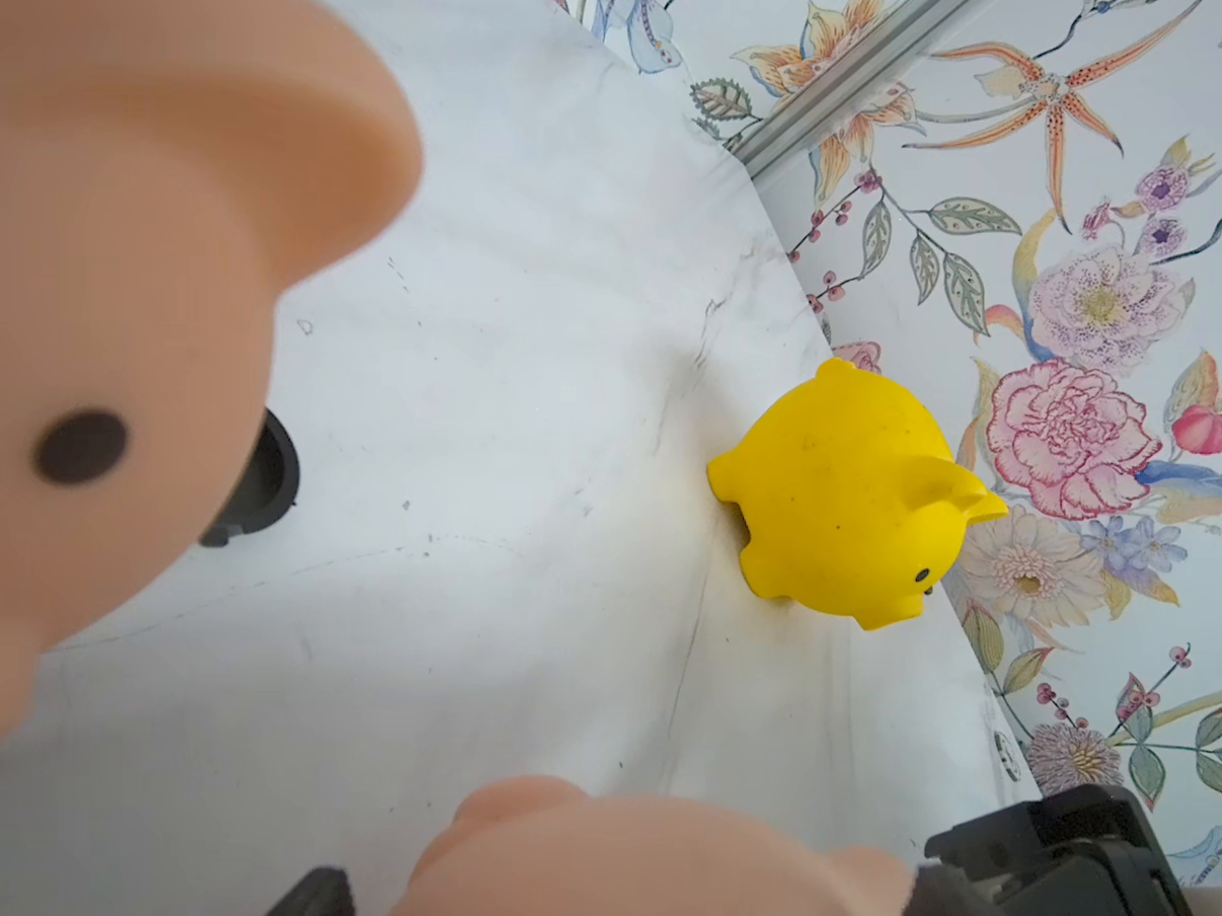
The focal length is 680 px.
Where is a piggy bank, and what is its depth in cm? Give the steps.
Position in the image: (847, 482)
Endpoints: (755, 593), (937, 426)
Size in the image = sqrt((937 - 755)**2 + (593 - 426)**2) = 247 px
Real size ~ 10.9 cm
Distance from the camera = focal length * real size / size in the image = 680 * 10.9 / 247 = 30.0 cm
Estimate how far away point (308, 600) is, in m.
0.154
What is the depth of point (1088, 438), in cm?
66.0
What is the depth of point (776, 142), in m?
0.758
